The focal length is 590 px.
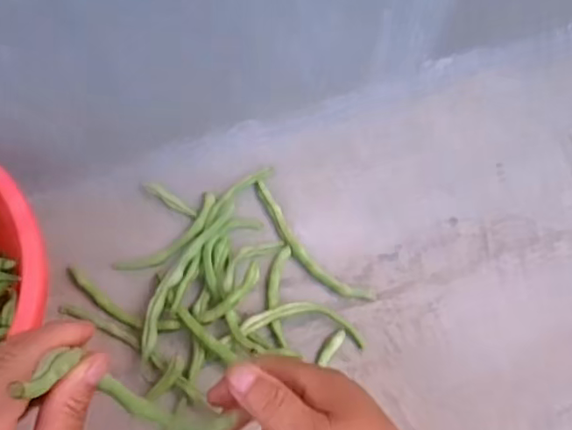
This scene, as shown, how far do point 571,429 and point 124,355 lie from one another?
0.410m

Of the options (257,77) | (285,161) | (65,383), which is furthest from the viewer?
(285,161)

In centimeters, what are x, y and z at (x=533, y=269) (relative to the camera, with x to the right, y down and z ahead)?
(26.3, 5.8, 63.0)

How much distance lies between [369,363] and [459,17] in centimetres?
42.1

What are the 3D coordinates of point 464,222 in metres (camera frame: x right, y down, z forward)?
(0.199, 0.008, 0.661)

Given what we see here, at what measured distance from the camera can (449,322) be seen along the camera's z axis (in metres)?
0.587

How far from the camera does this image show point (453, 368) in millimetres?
561

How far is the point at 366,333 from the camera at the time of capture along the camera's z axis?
570 mm

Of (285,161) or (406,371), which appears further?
(285,161)

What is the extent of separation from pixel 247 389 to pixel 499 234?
0.443 metres

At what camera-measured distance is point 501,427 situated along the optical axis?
1.740 feet

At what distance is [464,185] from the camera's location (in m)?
0.688

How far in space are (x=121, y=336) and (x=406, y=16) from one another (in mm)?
451

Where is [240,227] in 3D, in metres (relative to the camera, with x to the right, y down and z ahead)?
(-0.047, 0.013, 0.610)

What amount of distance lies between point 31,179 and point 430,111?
1.538 feet

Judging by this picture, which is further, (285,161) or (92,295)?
(285,161)

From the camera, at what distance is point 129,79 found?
0.549 meters

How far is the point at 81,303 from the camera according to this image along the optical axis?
559mm

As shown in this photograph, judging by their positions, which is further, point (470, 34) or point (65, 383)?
point (470, 34)

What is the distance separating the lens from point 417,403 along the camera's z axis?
21.09 inches

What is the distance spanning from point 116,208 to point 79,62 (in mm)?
171

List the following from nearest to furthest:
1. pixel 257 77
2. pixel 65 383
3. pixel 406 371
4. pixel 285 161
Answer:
1. pixel 65 383
2. pixel 406 371
3. pixel 257 77
4. pixel 285 161

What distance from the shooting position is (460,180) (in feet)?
2.268
